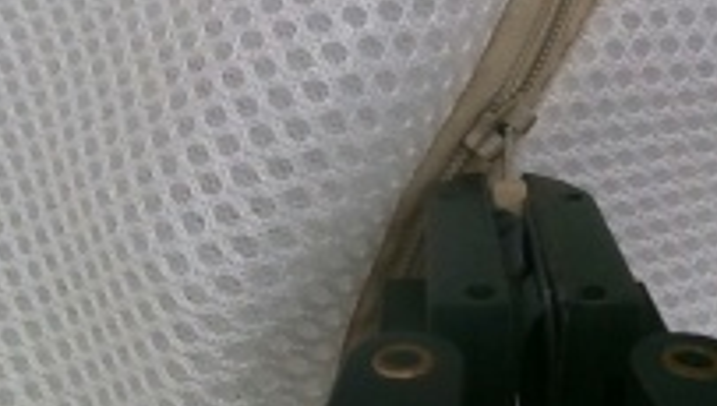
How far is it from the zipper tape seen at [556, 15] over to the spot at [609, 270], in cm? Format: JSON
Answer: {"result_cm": 6.0}
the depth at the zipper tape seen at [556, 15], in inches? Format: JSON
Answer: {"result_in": 4.9}
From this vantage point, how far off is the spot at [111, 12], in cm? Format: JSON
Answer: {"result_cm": 14.6}
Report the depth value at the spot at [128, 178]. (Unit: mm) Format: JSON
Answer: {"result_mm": 136}
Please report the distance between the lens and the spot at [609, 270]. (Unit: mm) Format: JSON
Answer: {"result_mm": 80}
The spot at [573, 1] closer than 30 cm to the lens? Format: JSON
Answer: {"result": true}
